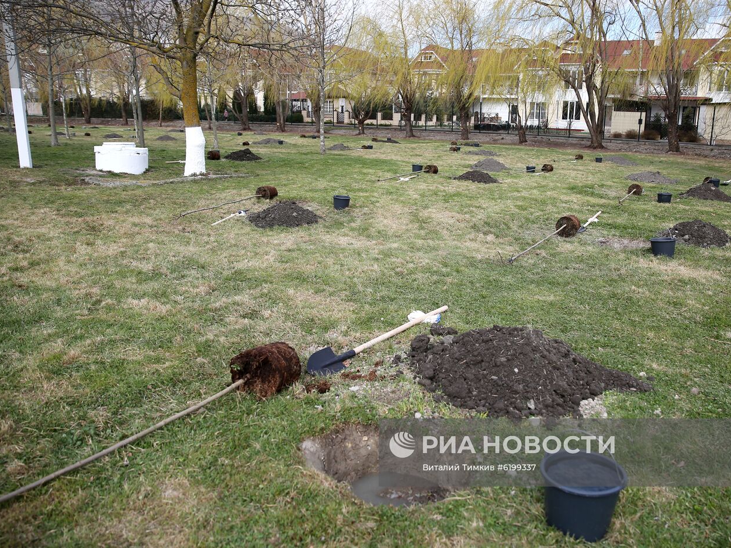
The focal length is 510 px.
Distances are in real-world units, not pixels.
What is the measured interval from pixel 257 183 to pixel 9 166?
683cm

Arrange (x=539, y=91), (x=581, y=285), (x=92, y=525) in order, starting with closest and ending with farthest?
(x=92, y=525)
(x=581, y=285)
(x=539, y=91)

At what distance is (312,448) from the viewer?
307 cm

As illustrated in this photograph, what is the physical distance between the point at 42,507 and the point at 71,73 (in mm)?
32142

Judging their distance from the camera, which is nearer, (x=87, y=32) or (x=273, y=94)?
(x=87, y=32)

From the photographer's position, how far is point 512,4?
2361 centimetres

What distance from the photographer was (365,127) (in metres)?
39.0

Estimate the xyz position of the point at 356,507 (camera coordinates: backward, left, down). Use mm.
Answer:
(-2598, 44, 1190)

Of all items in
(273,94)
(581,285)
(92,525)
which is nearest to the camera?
(92,525)

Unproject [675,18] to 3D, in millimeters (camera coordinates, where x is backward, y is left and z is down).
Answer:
(-20488, -12682, -10445)

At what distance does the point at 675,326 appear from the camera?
4.87 metres

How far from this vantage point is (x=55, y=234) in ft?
24.9

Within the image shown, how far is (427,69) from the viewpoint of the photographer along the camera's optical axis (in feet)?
99.0

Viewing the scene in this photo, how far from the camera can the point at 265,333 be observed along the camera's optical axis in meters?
4.56

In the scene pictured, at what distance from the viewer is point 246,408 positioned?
3395 millimetres

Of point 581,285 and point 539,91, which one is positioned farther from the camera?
point 539,91

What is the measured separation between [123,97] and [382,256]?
35267mm

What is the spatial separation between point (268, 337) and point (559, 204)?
860 centimetres

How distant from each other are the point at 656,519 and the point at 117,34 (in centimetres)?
1296

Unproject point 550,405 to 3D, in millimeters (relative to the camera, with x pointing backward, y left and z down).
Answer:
(-3321, -1216, 867)

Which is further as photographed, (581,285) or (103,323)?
(581,285)

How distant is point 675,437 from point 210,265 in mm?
5271

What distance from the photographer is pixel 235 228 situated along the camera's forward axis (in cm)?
840
